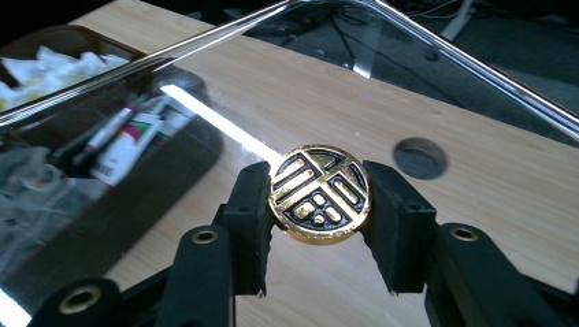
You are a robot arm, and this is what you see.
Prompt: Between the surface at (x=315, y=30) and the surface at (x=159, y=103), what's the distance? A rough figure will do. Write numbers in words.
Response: one hundred fifty-six centimetres

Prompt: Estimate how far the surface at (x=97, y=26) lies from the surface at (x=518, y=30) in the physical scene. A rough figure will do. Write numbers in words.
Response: one hundred ninety centimetres

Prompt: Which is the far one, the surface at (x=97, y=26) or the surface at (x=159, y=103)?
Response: the surface at (x=97, y=26)

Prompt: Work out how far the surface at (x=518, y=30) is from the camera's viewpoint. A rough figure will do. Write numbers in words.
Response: one hundred fifty-three centimetres

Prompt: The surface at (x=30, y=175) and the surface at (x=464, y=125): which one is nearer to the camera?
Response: the surface at (x=30, y=175)

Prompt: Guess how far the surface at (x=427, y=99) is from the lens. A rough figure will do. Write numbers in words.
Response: thirty-two centimetres

